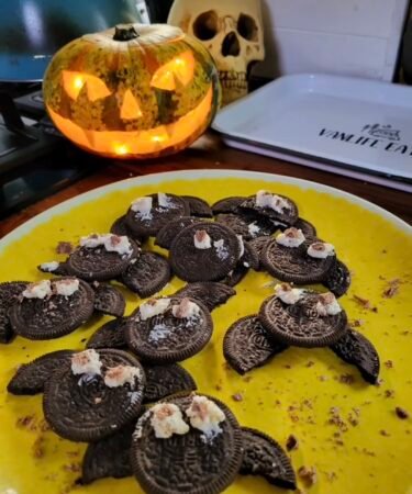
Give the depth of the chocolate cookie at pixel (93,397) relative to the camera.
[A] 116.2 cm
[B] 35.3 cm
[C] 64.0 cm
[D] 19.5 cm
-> B
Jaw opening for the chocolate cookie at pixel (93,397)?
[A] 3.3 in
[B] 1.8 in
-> B
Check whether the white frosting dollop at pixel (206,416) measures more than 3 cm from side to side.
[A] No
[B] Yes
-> A
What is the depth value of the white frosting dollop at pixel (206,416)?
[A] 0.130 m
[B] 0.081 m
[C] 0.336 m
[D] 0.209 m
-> C
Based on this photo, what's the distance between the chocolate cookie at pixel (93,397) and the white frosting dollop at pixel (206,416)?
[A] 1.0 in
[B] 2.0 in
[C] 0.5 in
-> B
